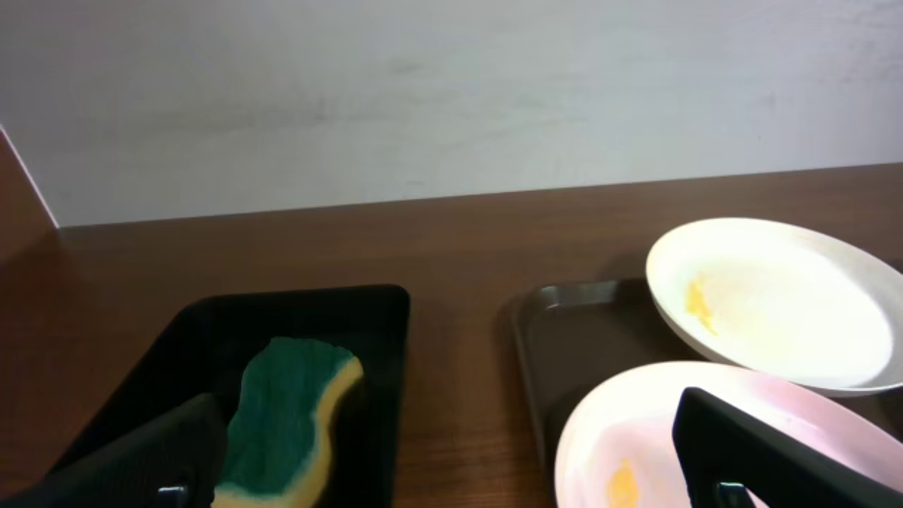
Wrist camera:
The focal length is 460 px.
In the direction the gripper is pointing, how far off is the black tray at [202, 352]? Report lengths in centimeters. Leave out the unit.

22.2

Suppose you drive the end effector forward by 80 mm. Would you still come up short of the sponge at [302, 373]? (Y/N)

Y

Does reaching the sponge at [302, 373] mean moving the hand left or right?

left

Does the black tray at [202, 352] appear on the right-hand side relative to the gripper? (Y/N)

N

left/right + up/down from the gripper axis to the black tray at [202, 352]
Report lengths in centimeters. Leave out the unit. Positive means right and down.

(-20.0, 15.8)

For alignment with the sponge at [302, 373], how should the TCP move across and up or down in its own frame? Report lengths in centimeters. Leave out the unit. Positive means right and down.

(-9.8, 13.0)

